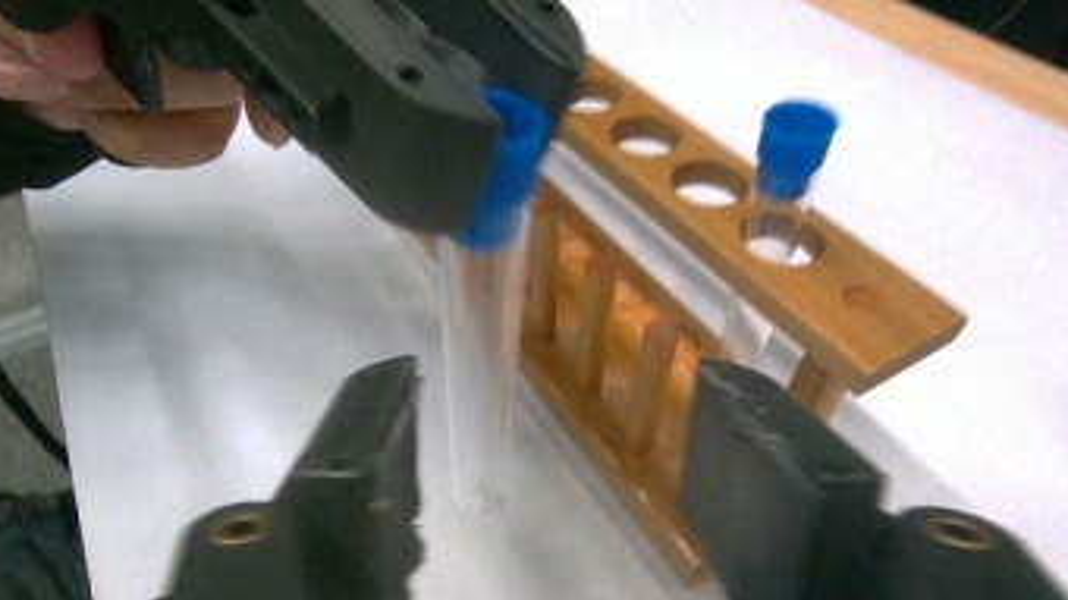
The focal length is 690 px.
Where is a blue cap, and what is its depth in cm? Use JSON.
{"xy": [799, 130], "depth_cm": 15.9}
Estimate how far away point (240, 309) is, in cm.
29.8
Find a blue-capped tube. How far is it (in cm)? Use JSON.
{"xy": [479, 256], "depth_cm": 10.4}
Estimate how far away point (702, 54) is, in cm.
42.7
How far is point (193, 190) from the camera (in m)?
0.356
